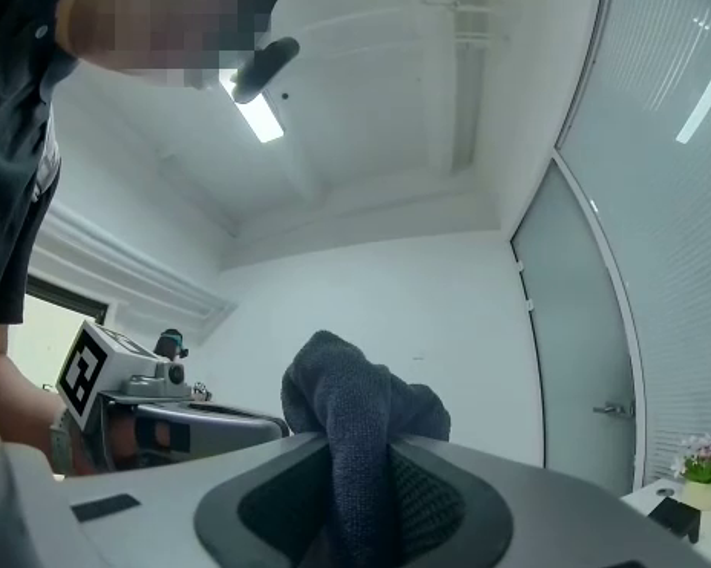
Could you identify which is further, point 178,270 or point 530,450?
point 178,270

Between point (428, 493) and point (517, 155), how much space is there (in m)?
2.093

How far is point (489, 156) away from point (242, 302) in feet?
9.648

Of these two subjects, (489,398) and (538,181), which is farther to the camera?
(489,398)

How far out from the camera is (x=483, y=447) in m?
1.303

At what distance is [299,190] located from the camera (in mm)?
2481

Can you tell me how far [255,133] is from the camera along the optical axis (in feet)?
4.675

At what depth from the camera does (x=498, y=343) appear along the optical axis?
157.3 cm

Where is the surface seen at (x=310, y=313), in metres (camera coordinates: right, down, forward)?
(-0.424, 0.269, 2.123)

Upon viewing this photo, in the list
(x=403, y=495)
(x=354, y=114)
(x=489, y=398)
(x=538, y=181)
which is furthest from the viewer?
(x=354, y=114)

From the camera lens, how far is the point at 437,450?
7.2cm

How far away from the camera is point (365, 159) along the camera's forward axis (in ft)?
8.109

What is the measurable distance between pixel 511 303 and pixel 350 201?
75.96 inches

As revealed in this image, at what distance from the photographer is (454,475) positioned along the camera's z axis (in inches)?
2.09

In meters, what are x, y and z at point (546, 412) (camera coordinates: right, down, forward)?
(1.415, 0.899, 1.241)

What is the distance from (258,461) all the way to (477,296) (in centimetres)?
198.9

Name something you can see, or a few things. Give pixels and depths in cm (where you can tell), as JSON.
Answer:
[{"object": "cloth", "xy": [359, 412], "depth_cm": 8.5}, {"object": "phone", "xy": [674, 518]}]

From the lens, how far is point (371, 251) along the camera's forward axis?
7.244ft
